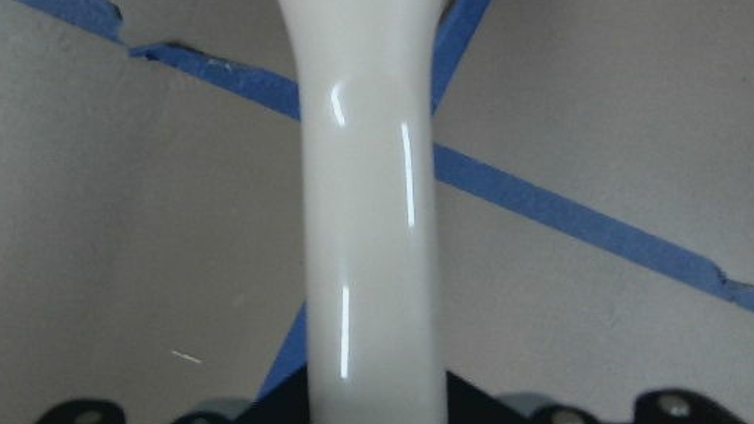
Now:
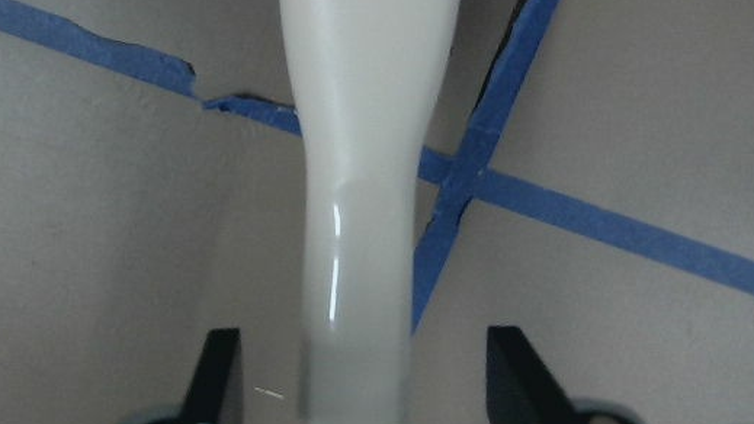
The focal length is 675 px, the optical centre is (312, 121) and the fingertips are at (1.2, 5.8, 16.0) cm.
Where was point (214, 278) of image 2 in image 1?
[134, 238]
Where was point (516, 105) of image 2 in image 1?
[456, 74]
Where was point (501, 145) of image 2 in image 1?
[438, 115]
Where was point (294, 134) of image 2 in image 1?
[225, 89]
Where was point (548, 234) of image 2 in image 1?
[478, 208]
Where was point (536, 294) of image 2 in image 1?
[463, 269]
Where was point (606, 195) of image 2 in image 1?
[541, 172]
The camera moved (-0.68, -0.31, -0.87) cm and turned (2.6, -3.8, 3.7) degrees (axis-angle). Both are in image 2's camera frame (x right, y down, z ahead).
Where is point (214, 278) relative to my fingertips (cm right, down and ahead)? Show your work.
Same point in image 1: (134, 238)
Lens distortion: small
With the camera's turn undone = (134, 238) rotated by (-2.6, 3.8, -3.7) degrees = (188, 278)
Parallax in x = 188 − 214 = -26 px
Pixels from centre = 188 − 312 = -124 px
Depth = (focal length × move right − pixels from centre × move ahead) ÷ parallax = (675 × (-0.68) − (-124) × (-0.87)) ÷ (-26) = (-459 − 107.88) ÷ (-26) = -566.88 ÷ (-26) = 21.8 cm
Right of the camera = (x − centre x) × depth ÷ focal length = (214 − 312) × 21.8 ÷ 675 = -3.2 cm
Down from the camera = (y − centre y) × depth ÷ focal length = (278 − 121) × 21.8 ÷ 675 = 5.1 cm
Offset = (right, down, depth) − fingertips = (-3.2, 5.1, 21.8) − (1.2, 5.8, 16.0) = (-4.4, -0.7, 5.8) cm
Between the fingers? no
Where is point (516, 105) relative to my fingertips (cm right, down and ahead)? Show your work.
Same point in image 1: (456, 74)
Lens distortion: small, but the parallax is too slight for a reliable depth
Depth by eye ≈ 19.1 cm
Right of the camera = (x − centre x) × depth ÷ focal length = (516 − 312) × 19.1 ÷ 675 = 5.8 cm
Down from the camera = (y − centre y) × depth ÷ focal length = (105 − 121) × 19.1 ÷ 675 = -0.5 cm
Offset = (right, down, depth) − fingertips = (5.8, -0.5, 19.1) − (1.2, 5.8, 16.0) = (4.6, -6.3, 3.1) cm
Between the fingers? no
